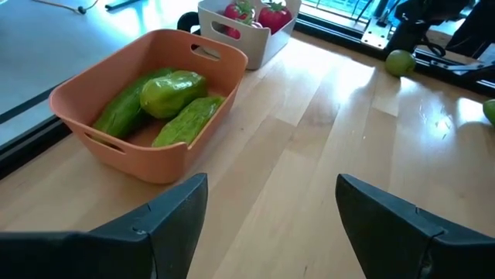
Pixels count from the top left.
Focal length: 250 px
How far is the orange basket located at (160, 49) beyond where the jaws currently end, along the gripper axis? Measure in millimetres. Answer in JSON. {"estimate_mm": 288}
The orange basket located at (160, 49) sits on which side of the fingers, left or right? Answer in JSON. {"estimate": "left"}
